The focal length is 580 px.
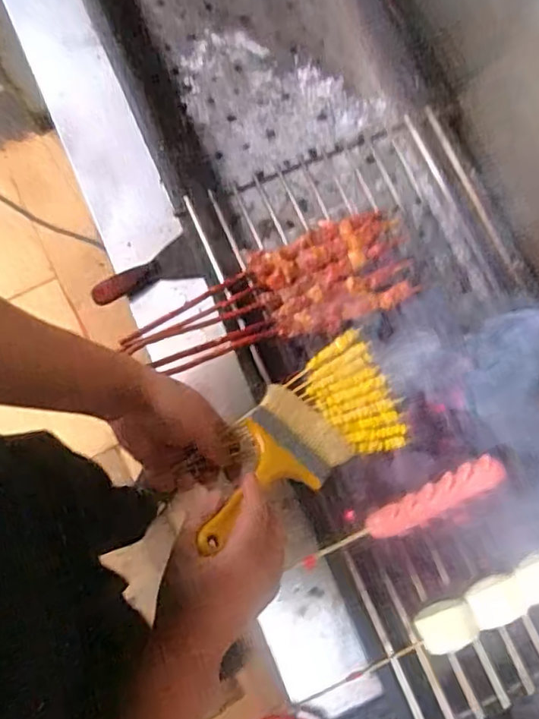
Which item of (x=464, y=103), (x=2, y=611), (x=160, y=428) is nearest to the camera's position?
(x=2, y=611)

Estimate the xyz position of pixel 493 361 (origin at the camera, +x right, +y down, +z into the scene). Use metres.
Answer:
(0.215, 0.002, 0.550)

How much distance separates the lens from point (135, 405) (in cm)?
50.4

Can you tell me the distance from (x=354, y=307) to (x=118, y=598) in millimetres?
345

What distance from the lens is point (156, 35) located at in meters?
0.74

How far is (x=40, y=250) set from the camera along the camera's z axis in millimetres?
1513

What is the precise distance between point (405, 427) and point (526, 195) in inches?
11.21

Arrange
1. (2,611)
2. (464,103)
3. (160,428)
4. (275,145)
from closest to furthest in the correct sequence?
(2,611), (160,428), (464,103), (275,145)

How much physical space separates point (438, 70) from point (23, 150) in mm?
1227

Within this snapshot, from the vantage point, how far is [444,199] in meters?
0.69

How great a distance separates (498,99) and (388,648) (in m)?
0.58

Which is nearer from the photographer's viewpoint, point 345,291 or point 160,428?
point 160,428

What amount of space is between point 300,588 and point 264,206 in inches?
18.37

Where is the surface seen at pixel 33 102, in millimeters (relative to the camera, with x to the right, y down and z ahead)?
(-618, -675, 1509)

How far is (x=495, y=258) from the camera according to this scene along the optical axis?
2.156 feet

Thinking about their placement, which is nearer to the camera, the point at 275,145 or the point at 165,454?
the point at 165,454

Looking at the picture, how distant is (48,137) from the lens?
1.55 metres

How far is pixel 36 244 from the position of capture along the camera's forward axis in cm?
150.8

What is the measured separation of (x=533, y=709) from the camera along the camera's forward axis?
2.005 feet

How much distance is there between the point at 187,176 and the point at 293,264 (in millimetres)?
224

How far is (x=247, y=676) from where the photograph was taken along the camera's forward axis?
46.69 inches

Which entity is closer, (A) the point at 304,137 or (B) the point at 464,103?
(B) the point at 464,103

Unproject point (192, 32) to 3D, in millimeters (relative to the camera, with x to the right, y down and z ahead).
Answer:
(-101, -430, 751)
